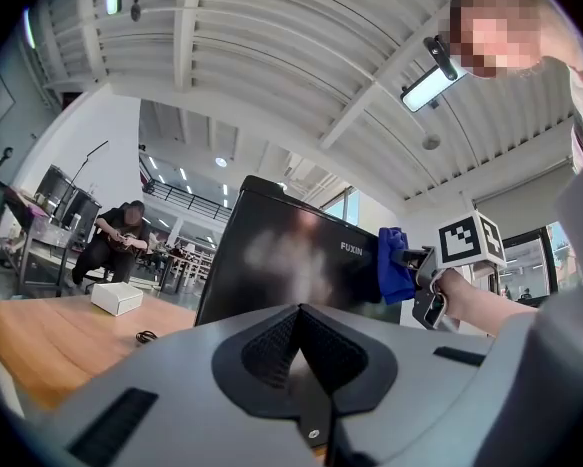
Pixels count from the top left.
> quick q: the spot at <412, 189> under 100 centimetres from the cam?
Nope
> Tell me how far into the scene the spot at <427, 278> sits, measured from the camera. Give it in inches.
6.3 inches
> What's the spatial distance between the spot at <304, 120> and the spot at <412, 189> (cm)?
207.0 centimetres
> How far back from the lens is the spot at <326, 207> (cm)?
600.6 centimetres
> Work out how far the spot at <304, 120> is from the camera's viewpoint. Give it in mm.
1582 millimetres
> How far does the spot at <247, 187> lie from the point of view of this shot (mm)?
223 millimetres
